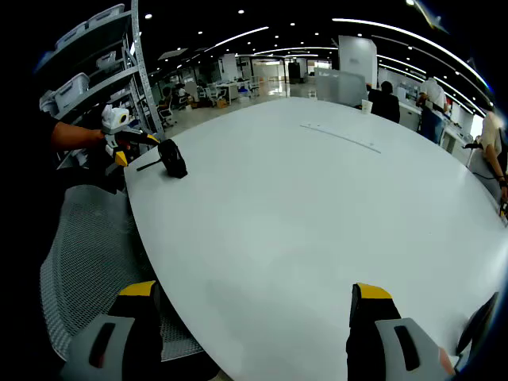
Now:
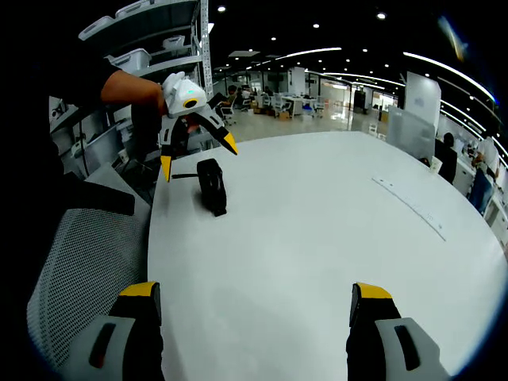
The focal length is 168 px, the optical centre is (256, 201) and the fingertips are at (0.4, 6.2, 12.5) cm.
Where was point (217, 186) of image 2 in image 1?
[177, 157]
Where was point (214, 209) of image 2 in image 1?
[178, 174]
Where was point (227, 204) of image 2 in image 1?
[186, 168]
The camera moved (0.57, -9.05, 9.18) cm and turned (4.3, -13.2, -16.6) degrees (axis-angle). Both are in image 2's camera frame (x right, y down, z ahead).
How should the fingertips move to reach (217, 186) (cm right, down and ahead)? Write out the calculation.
Match in image 1: (177, 157)
Lens distortion: too large to triangulate
Estimated depth ≈ 31.2 cm
Right of the camera ≈ -7.4 cm
Down from the camera ≈ -2.8 cm
From the fingertips = (right, down, depth) − fingertips = (-7.4, -2.8, 31.2) − (0.4, 6.2, 12.5) = (-7.8, -9.0, 18.7) cm
Is that point where the fingertips would close? no
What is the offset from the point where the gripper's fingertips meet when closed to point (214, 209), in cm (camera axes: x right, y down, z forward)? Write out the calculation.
Match in image 1: (178, 174)
Lens distortion: too large to triangulate
Estimated depth ≈ 31.5 cm
Right of the camera ≈ -8.1 cm
Down from the camera ≈ 1.4 cm
From the fingertips = (right, down, depth) − fingertips = (-8.1, 1.4, 31.5) − (0.4, 6.2, 12.5) = (-8.5, -4.8, 19.0) cm
Is that point where the fingertips would close? no
